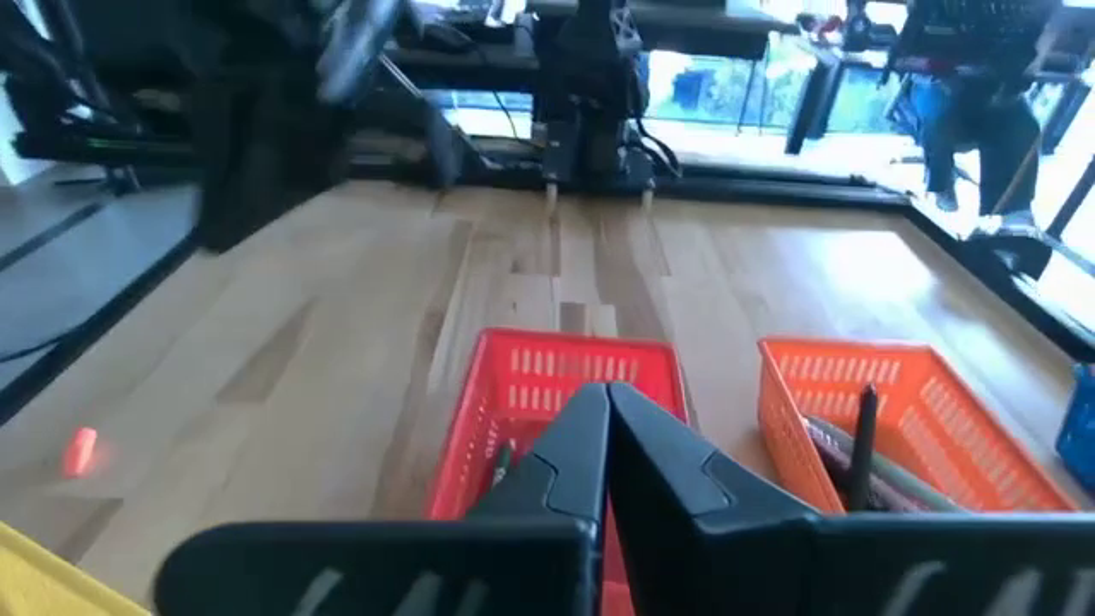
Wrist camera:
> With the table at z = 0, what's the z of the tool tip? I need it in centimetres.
about 17.6 centimetres
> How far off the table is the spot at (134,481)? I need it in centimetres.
about 0.0 centimetres
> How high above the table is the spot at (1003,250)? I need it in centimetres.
about 2.0 centimetres
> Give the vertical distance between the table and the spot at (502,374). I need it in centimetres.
about 3.2 centimetres
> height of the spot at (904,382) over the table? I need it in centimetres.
about 3.4 centimetres
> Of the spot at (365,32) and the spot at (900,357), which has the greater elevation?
the spot at (365,32)
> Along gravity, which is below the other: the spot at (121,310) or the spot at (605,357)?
the spot at (121,310)
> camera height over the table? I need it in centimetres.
about 25.4 centimetres
